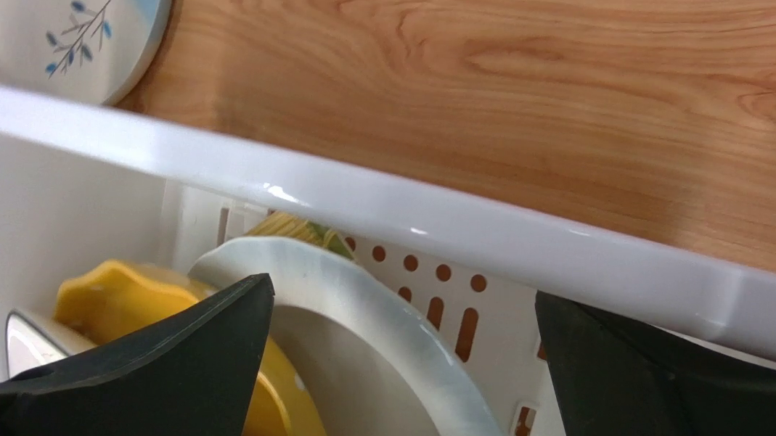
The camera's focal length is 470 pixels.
Prompt: Would the white round plate at (67, 31) sit on the right once the photo is rotated through 180 degrees?
Response: Yes

Prompt: Of the two sideways gaps around the yellow scalloped plate at (125, 296), is the gap to the left border the smaller one?
Response: Yes

